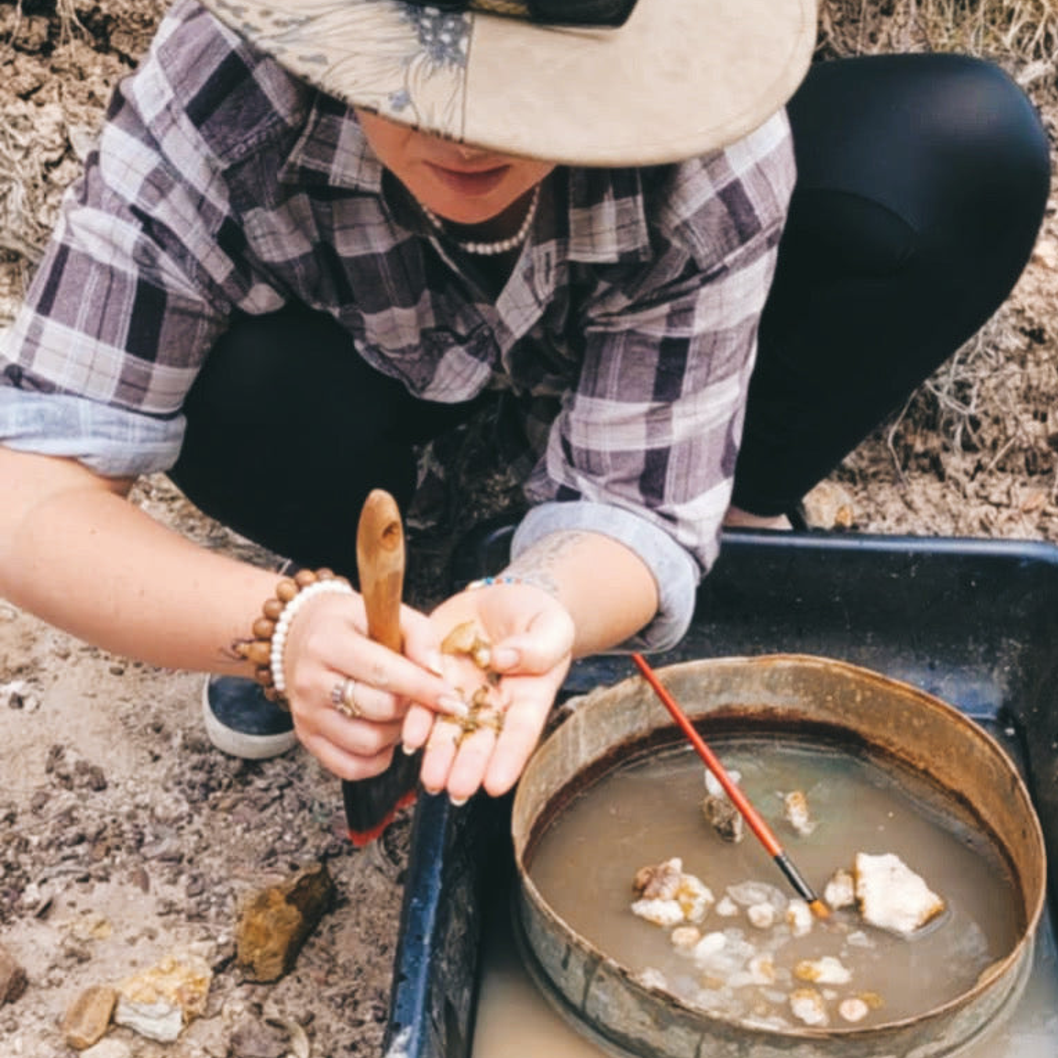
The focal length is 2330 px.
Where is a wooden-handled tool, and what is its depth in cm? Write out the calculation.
Position in the image: (385, 632)
Edges: (369, 844), (381, 493)
Size in pixels = √((381 - 369)² + (844 - 493)²) = 351 px
Actual size ≈ 18.7 cm
Depth = focal length × actual size / size in pixels = 2330 × 18.7 / 351 = 124.1 cm
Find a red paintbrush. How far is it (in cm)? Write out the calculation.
Position in the image: (734, 791)
Edges: (632, 652), (823, 917)
Size in pixels = √((823 - 632)² + (917 - 652)²) = 327 px
Actual size ≈ 21.7 cm
Depth = focal length × actual size / size in pixels = 2330 × 21.7 / 327 = 154.6 cm
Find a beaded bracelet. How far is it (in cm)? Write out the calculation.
Position in the image: (280, 626)
Edges: (254, 677), (312, 571)
Size in pixels = √((312 - 254)² + (677 - 571)²) = 121 px
Actual size ≈ 6.8 cm
Depth = focal length × actual size / size in pixels = 2330 × 6.8 / 121 = 130.9 cm
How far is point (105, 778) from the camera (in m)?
1.71
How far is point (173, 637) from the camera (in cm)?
134.1
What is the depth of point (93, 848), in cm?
166.2
